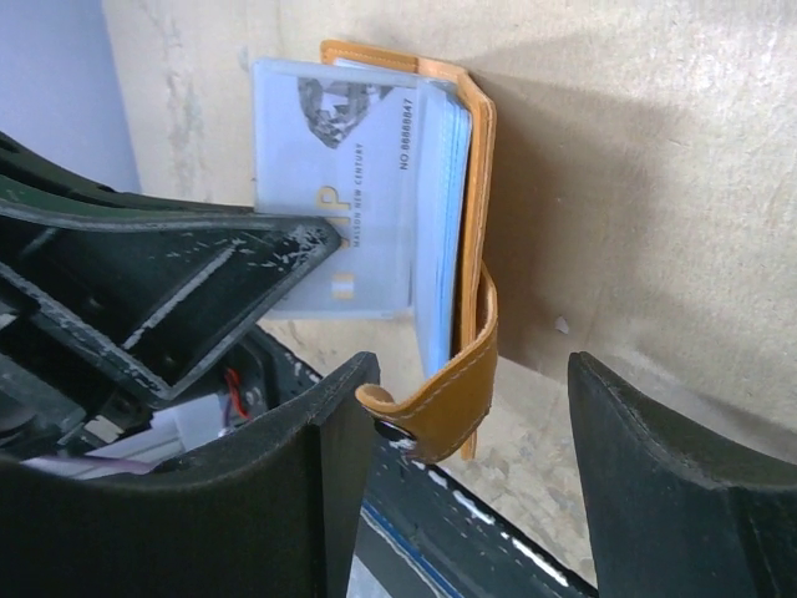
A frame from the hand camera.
What is the lateral distance, with direction, from the gripper tips to the card holder at (440, 414), in cm?
0.8 cm left

